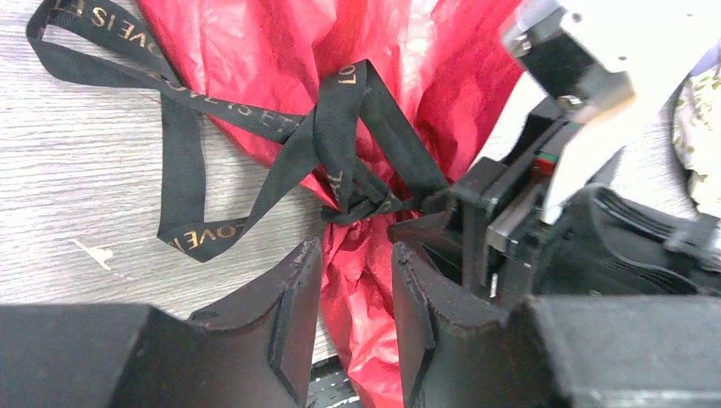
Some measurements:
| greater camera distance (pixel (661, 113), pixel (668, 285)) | pixel (661, 113) |
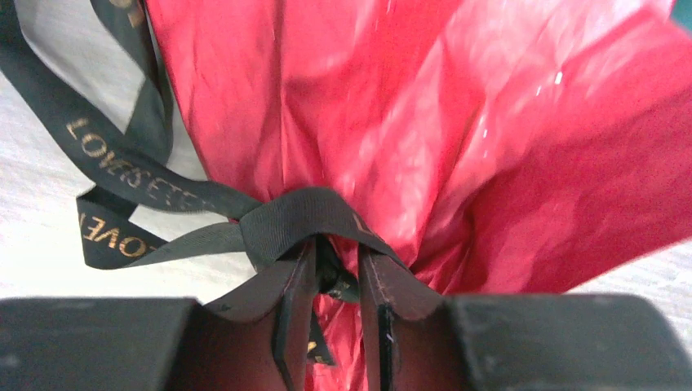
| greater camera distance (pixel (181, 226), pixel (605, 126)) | pixel (181, 226) |
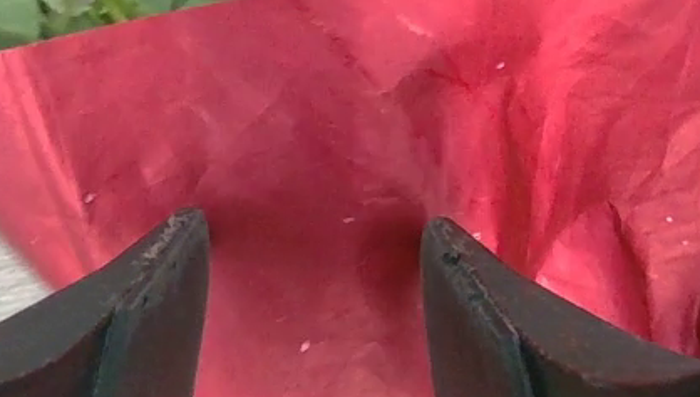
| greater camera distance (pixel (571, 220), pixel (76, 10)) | pixel (571, 220) |
